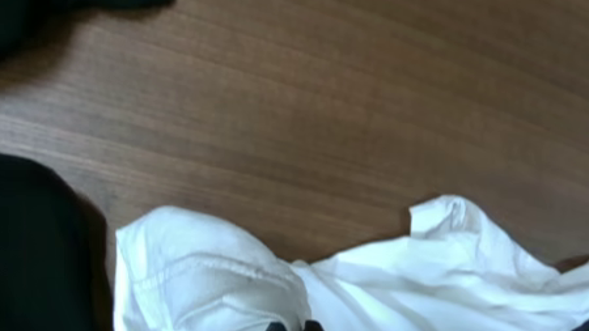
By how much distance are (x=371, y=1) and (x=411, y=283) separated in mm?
205

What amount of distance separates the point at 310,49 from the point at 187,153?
11.4cm

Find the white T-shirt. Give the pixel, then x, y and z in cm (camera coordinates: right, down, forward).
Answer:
(470,308), at (11.5, 9.4, 27.1)

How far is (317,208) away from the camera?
285 millimetres

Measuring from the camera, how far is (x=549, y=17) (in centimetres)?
35.2

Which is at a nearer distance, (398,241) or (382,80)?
(398,241)

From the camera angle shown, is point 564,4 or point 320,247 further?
point 564,4

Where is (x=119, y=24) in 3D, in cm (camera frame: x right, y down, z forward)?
(-11.4, -9.2, 28.2)

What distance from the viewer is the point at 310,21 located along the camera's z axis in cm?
30.9

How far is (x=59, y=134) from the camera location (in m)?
0.262

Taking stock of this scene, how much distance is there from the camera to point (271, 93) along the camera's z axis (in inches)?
11.57

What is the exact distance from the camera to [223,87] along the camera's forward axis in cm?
28.8

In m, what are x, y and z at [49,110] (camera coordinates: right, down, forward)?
(-0.151, -0.034, 0.263)

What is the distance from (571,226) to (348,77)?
0.680ft

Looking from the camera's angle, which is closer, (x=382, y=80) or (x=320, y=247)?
(x=320, y=247)

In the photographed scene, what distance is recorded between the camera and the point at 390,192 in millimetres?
298

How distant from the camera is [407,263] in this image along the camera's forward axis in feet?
0.920

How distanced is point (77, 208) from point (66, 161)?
0.032m
